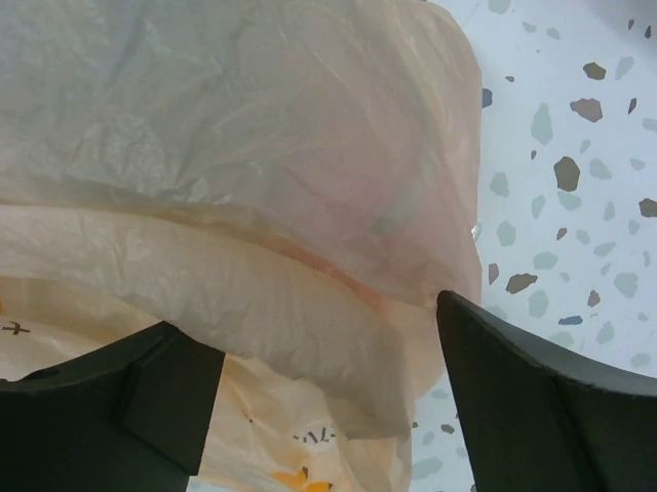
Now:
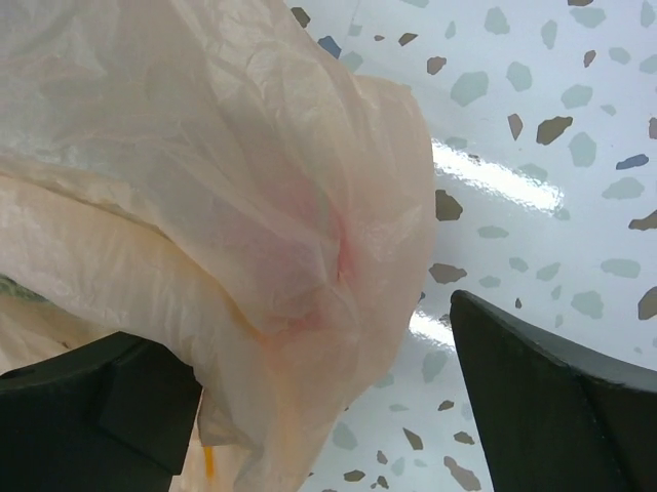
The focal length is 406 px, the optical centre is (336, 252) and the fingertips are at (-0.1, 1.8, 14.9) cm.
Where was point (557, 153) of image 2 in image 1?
[519, 302]
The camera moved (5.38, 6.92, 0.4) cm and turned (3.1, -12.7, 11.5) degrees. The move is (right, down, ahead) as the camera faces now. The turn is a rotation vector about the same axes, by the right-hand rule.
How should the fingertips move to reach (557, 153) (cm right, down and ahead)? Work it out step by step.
Match in image 1: (519, 302)
Lens distortion: small
With the camera's turn undone = (519, 302) rotated by (-3.1, 12.7, -11.5) degrees = (653, 280)
Disparity in y = 280 − 153 = 127 px
Pixels from centre = 280 − 252 = 28 px
Depth = (focal length × move down − pixels from centre × move ahead) ÷ disparity = (406 × 6.92 − 28 × 0.4) ÷ 127 = (2809.52 − 11.2) ÷ 127 = 2798.32 ÷ 127 = 22.0 cm
Right of the camera ≈ 12.2 cm
Down from the camera ≈ -5.5 cm
From the fingertips = (right, down, depth) − fingertips = (12.2, -5.5, 22.0) − (-0.1, 1.8, 14.9) = (12.3, -7.3, 7.1) cm
If I closed now, would that point be between the fingertips? no
